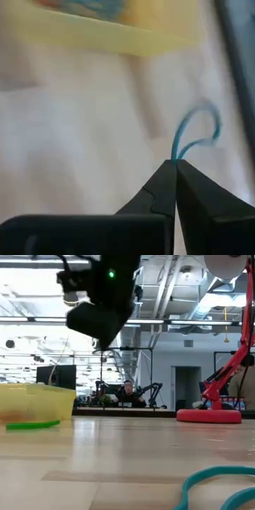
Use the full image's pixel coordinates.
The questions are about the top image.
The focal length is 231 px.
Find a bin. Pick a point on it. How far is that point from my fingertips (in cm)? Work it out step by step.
Where the fingertips would meet: at (175, 168), depth ≈ 10.9 cm
Bin: at (117, 28), depth ≈ 19.5 cm
Ahead = object depth - fingertip depth = 19.5 - 10.9 = 8.6 cm
Right of the fingertips ≈ -4.1 cm
Down from the fingertips ≈ -10.4 cm
Total distance = sqrt(ahead^2 + right^2 + down^2) = sqrt(8.6^2 + (-4.1)^2 + (-10.4)^2) = 14.1 cm
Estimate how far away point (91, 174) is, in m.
0.220
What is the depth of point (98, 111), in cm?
23.2
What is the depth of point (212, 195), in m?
0.070
